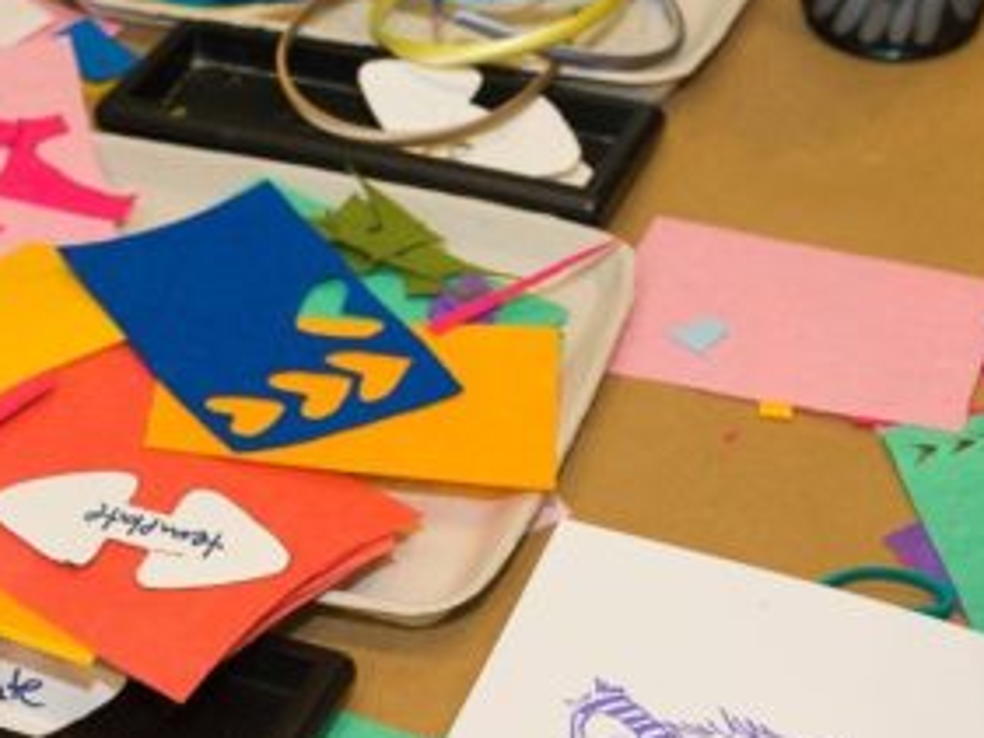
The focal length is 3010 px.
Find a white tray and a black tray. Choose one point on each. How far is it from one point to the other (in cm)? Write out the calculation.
White tray: pixel (467, 232), depth: about 126.3 cm
Black tray: pixel (327, 71), depth: about 135.8 cm
Difference across the image: about 10.1 cm
Depth difference = 135.8 - 126.3 = 9.5 cm
Straight-line distance = sqrt(difference across the image^2 + depth difference^2) = sqrt(10.1^2 + 9.5^2) = 13.9 cm
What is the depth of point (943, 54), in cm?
135.8
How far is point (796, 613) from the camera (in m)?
1.109
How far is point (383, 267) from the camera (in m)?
1.253
